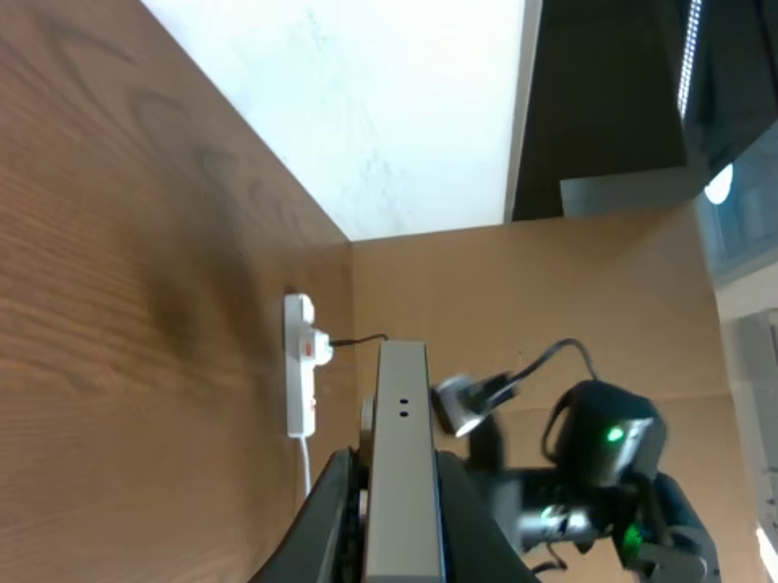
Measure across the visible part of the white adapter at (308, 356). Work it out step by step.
True size ≈ 20.5 cm
Endpoints: (306, 296), (311, 434)
Size in pixels = √((311 − 306)² + (434 − 296)²) = 138 px
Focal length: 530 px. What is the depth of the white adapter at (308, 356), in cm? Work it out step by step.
Depth = focal length × true size ÷ size in pixels = 530 × 20.5 ÷ 138 = 78.7 cm
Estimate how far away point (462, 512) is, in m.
0.070
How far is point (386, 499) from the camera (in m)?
0.076
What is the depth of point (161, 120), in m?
0.506
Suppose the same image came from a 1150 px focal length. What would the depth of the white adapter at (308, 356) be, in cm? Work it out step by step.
Depth = focal length × true size ÷ size in pixels = 1150 × 20.5 ÷ 138 = 170.8 cm
